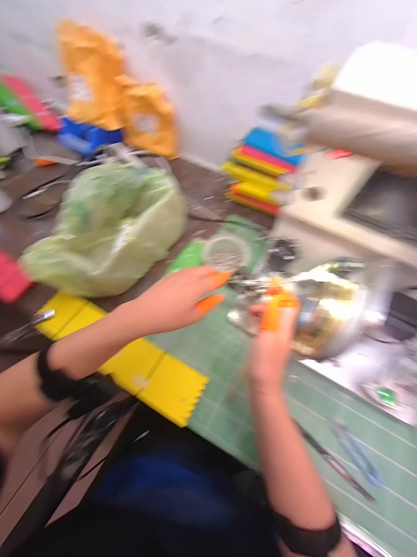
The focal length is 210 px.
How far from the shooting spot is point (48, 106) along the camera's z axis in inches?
30.32

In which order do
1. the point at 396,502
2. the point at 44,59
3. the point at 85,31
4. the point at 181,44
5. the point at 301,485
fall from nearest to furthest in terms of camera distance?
the point at 301,485 → the point at 396,502 → the point at 181,44 → the point at 85,31 → the point at 44,59

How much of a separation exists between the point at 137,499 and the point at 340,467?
0.336 meters

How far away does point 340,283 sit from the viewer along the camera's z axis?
35.0cm

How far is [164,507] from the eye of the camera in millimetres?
354

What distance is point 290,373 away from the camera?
392 mm

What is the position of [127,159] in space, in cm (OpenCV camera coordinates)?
(-23.7, -34.6, 61.9)

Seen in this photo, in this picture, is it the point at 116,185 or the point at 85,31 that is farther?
the point at 85,31

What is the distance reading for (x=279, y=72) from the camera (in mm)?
446

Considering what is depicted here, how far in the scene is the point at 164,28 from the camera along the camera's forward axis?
0.459 m

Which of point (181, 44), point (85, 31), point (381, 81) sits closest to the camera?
point (381, 81)

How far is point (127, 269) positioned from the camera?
1.427 feet

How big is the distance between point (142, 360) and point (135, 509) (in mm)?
232

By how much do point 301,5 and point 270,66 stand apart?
0.088 m

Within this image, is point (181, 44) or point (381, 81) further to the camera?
point (181, 44)

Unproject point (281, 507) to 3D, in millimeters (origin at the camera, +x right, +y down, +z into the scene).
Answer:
(91, 283, 262)

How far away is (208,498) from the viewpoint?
36.6 cm

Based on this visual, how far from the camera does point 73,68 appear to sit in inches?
21.86

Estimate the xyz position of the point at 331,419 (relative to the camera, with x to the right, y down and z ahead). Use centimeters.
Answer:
(21.2, 24.2, 36.6)

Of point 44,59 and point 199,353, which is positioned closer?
point 199,353

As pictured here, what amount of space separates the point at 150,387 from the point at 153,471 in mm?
154

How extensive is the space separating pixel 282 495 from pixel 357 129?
0.380 m

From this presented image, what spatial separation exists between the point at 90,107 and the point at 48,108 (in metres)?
0.304
